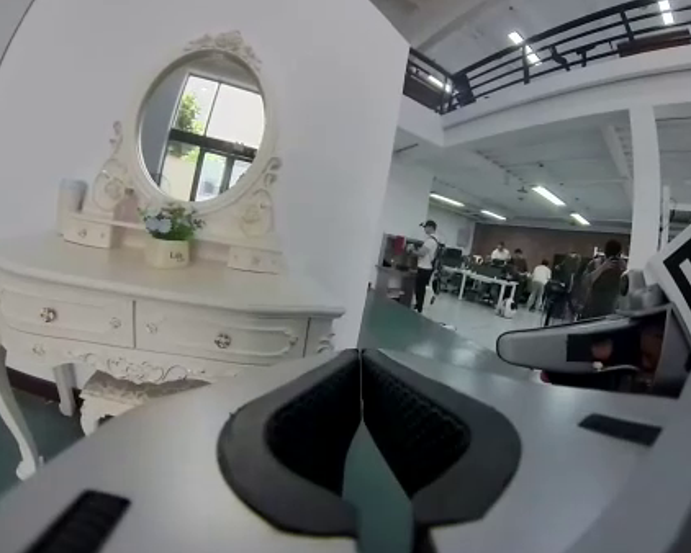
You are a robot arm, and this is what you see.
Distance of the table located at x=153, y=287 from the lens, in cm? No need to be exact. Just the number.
46

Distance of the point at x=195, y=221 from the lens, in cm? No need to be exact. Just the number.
64

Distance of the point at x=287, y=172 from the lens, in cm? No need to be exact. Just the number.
88

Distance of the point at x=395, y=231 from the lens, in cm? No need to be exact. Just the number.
401

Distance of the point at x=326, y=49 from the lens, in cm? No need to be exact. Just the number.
78

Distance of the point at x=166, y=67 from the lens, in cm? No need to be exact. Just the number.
57

